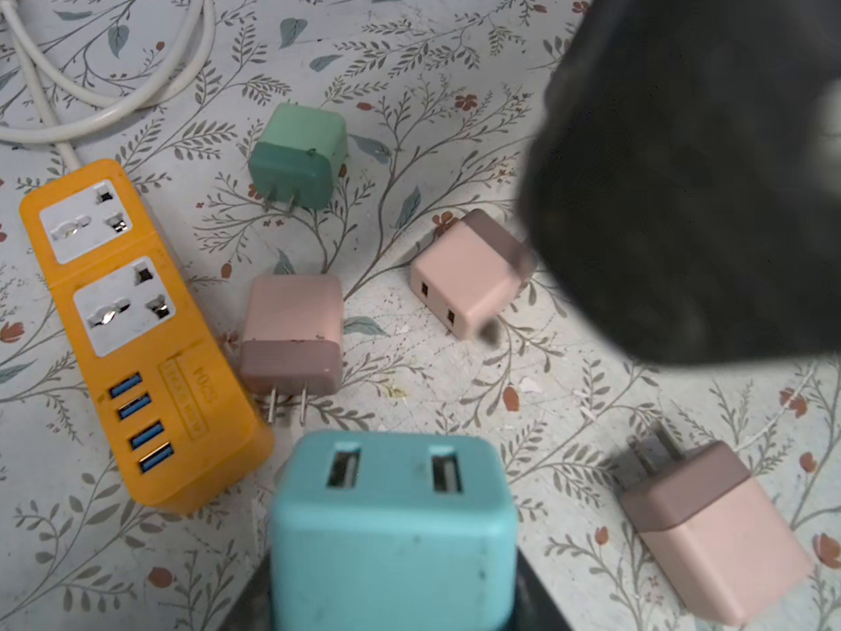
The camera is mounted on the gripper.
Q: If a card slides sideways across the lens and the orange power strip is still visible after the teal plug is hidden, which side did the card come from, right or left?
A: Right.
Q: Starting above the orange power strip, does the gripper need to move left in the image to reach the teal plug?
A: No.
Q: Which would a lidar pulse from the camera bounce back from sooner: the orange power strip or the teal plug?
A: The teal plug.
Q: Someone ordered these by distance from the lens, farthest first: the teal plug, then the orange power strip. Is that wrong or correct?
A: Wrong.
